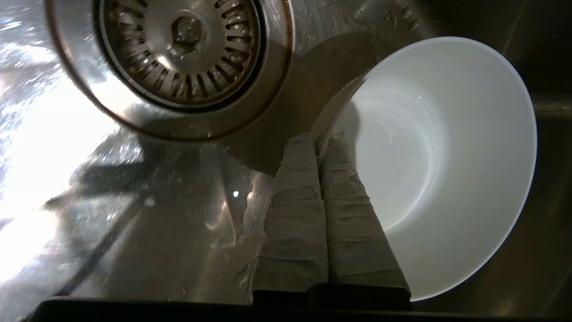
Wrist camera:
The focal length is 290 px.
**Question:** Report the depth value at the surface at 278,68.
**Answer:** About 17.4 cm.

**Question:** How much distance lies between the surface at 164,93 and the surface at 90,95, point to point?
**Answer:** About 4.0 cm.

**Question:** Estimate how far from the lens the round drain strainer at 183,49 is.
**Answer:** About 15.2 cm.

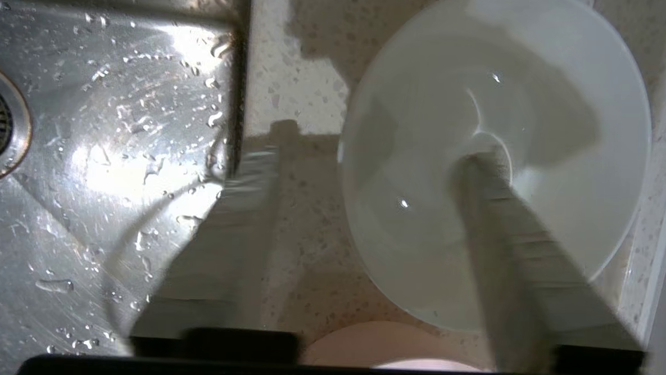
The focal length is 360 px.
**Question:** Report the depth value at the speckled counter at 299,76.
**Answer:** About 14.7 cm.

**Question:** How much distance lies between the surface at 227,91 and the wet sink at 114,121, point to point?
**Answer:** About 10.5 cm.

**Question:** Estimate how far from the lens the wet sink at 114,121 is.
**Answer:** About 32.4 cm.

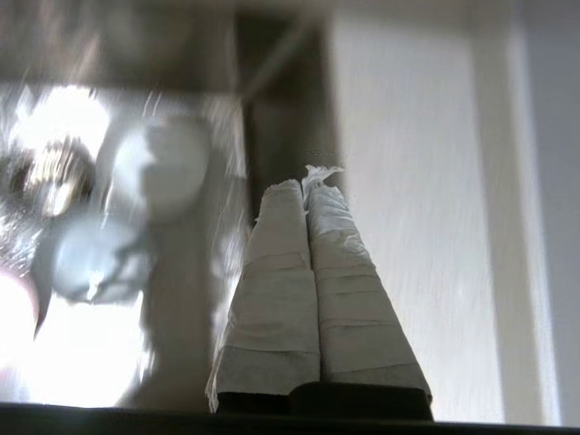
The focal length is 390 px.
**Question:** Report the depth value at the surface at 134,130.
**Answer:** About 46.6 cm.

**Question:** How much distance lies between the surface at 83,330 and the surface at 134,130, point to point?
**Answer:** About 24.6 cm.

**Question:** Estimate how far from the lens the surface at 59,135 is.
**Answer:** About 43.8 cm.

